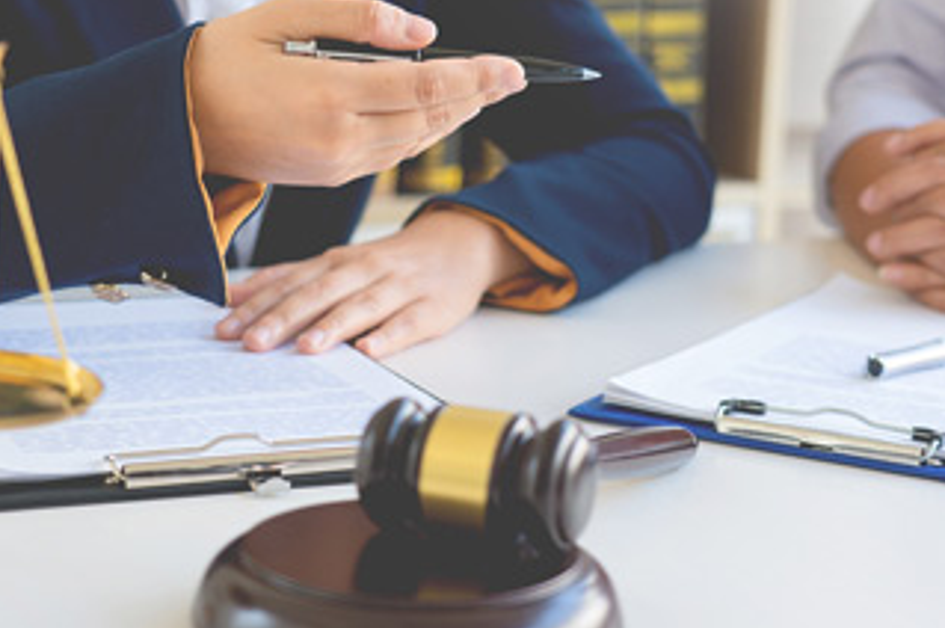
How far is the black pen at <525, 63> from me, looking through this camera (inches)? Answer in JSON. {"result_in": 52.8}
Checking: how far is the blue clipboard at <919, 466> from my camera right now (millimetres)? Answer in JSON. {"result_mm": 1281}
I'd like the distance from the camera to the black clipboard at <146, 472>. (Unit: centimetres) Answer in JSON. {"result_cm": 120.4}
